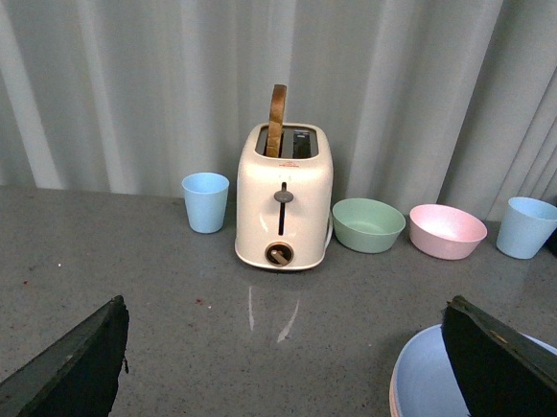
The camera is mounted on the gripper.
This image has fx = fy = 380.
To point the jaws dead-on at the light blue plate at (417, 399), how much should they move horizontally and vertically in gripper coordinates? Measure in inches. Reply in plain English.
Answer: The in-plane displacement from the gripper axis to the light blue plate at (417, 399) amounts to 6.3in right and 10.6in down.
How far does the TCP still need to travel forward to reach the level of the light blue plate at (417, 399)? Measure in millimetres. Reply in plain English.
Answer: The approach-axis offset between the TCP and the light blue plate at (417, 399) is 168mm.
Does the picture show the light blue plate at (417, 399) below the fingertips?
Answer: Yes.
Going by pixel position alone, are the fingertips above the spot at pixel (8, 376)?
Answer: Yes.
